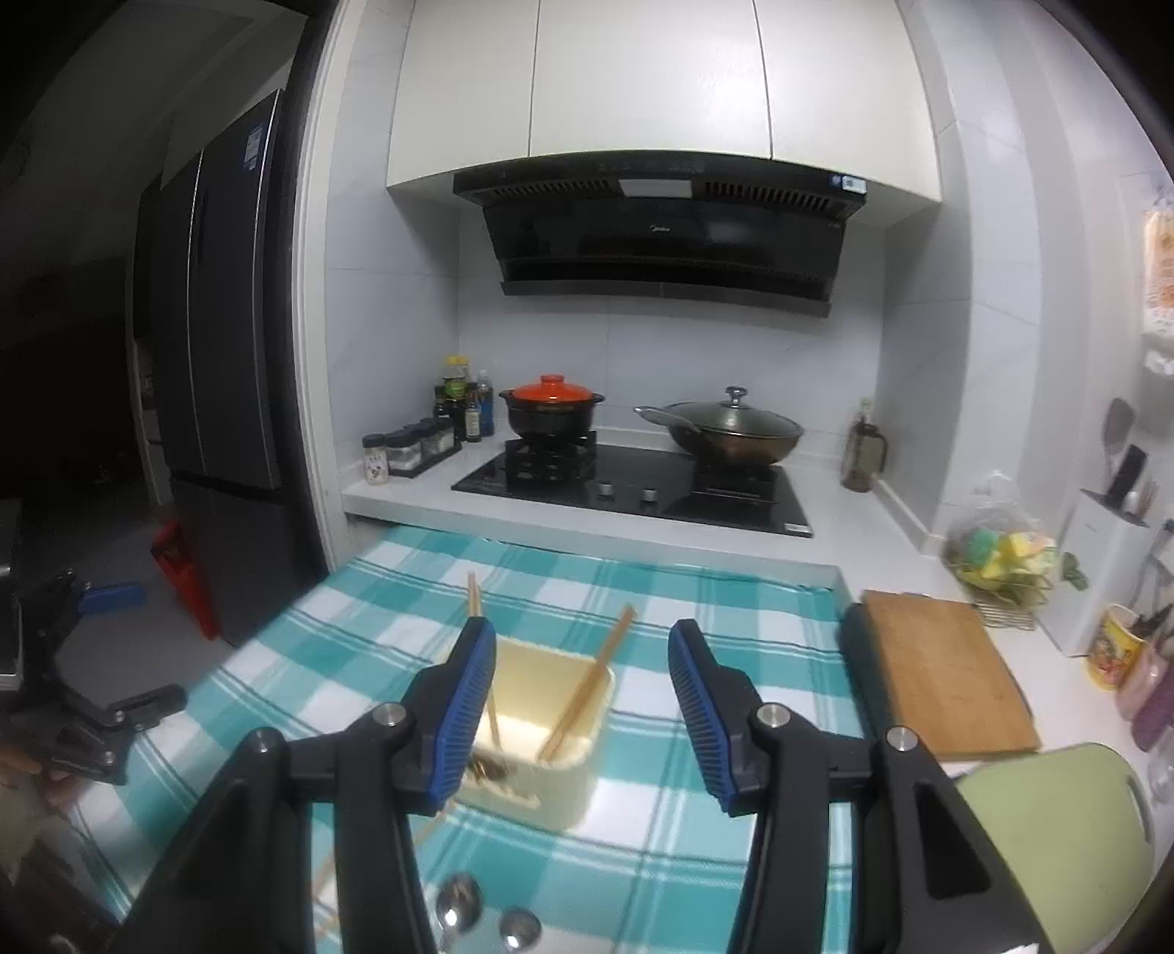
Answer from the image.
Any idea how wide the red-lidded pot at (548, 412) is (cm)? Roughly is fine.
22 centimeters
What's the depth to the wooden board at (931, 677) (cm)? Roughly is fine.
39 centimeters
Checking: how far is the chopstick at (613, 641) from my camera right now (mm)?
415 millimeters
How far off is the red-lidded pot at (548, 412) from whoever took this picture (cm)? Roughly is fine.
99 centimeters
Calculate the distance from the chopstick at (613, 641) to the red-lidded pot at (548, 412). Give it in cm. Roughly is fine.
67 centimeters
